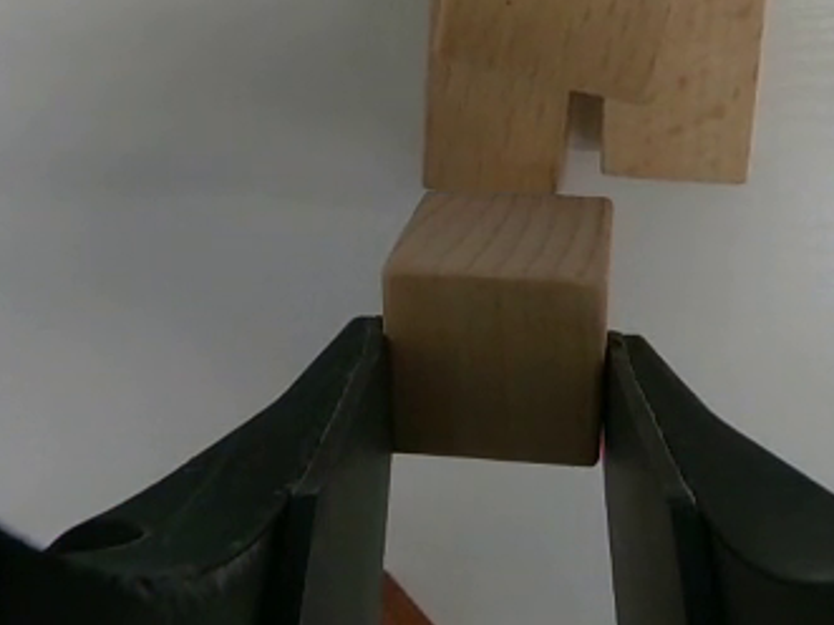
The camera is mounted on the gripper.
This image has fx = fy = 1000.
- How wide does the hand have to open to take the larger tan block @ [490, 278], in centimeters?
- 2.9 cm
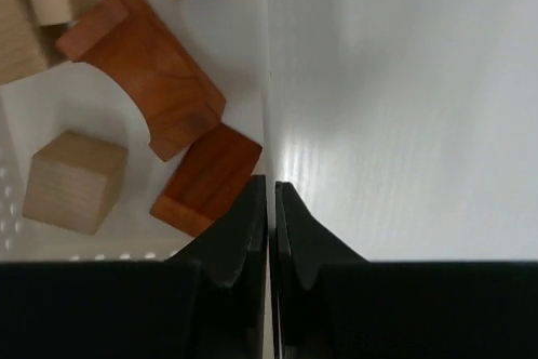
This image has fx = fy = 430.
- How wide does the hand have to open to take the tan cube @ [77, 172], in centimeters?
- 3.9 cm
